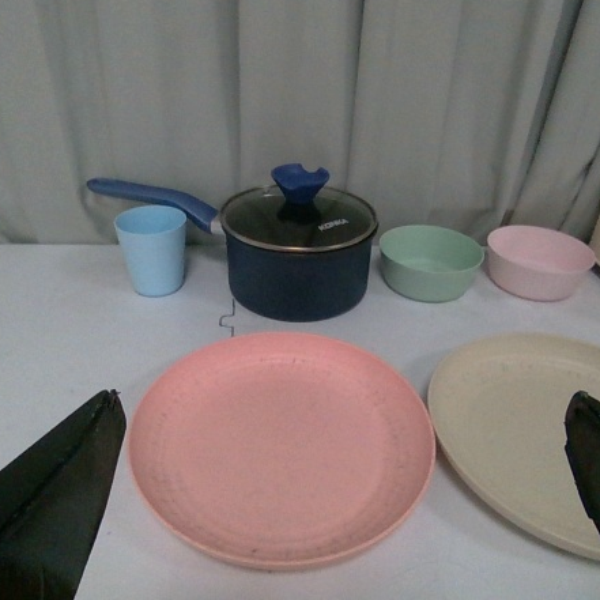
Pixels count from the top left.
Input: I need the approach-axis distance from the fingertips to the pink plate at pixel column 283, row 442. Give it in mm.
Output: 233 mm.
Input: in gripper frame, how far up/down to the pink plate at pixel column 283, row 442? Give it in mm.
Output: Down by 258 mm.
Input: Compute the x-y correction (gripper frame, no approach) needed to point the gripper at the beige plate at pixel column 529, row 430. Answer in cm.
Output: Right by 19.1 cm and down by 25.4 cm.
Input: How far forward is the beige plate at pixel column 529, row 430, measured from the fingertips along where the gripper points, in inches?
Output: 9.5 in.
